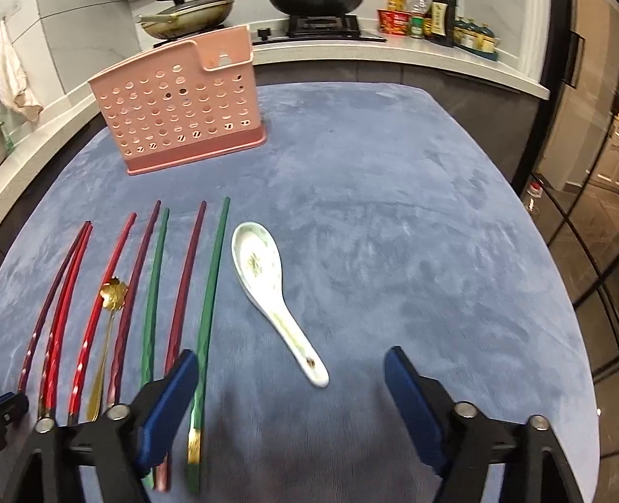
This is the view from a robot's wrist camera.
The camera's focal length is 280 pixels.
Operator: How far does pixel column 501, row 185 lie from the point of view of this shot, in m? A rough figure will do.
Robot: It's roughly 0.27 m from the lens.
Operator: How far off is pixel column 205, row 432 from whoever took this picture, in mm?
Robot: About 132 mm from the camera.
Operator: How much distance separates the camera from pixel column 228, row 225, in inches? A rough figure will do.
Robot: I'd estimate 9 in.
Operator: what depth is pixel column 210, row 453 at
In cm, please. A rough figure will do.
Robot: Roughly 12 cm from the viewpoint.
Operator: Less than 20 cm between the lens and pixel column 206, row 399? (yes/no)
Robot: Yes
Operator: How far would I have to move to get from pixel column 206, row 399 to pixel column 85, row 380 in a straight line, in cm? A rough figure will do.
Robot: I'd say 11 cm.
